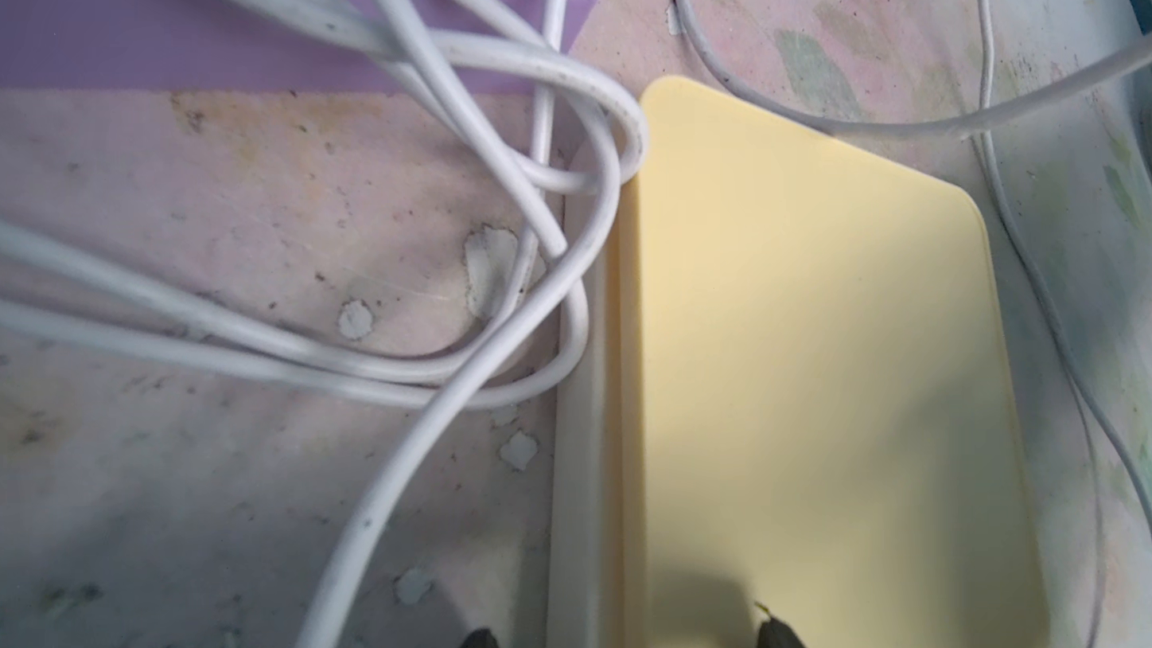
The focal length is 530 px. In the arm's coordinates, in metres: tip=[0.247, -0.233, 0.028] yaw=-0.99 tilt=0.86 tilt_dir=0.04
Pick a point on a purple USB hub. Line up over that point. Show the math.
Purple USB hub: pixel (129, 9)
Spot straight below the gripper: (627, 632)
Error right in the image ~ -0.083 m
Error up in the image ~ 0.087 m
Image right, in the arm's axes = (cos(yaw), sin(yaw)) = (cos(-0.99), sin(-0.99)) = (0.549, -0.836)
Image up, in the arm's axes = (-sin(yaw), cos(yaw)) = (0.836, 0.549)
Move = error right * image right + error up * image up = -0.083 * (0.549, -0.836) + 0.087 * (0.836, 0.549) = (0.027, 0.117) m
New position = tip + move = (0.247, -0.233) + (0.027, 0.117) = (0.274, -0.116) m
Length of the move = sqrt(0.027**2 + 0.117**2) = 0.120 m
Lined up already (within 0.02 m)? 0.120 >= 0.02, so no
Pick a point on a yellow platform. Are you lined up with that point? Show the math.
Yellow platform: pixel (815, 346)
Spot straight below the gripper: (627, 632)
Error right in the image ~ 0.045 m
Error up in the image ~ 0.052 m
Image right, in the arm's axes = (cos(yaw), sin(yaw)) = (cos(-0.99), sin(-0.99)) = (0.549, -0.836)
Image up, in the arm's axes = (-sin(yaw), cos(yaw)) = (0.836, 0.549)
Move = error right * image right + error up * image up = 0.045 * (0.549, -0.836) + 0.052 * (0.836, 0.549) = (0.068, -0.009) m
New position = tip + move = (0.247, -0.233) + (0.068, -0.009) = (0.315, -0.242) m
Length of the move = sqrt(0.068**2 + (-0.009)**2) = 0.069 m
Lined up (within 0.02 m)? 0.069 >= 0.02, so no
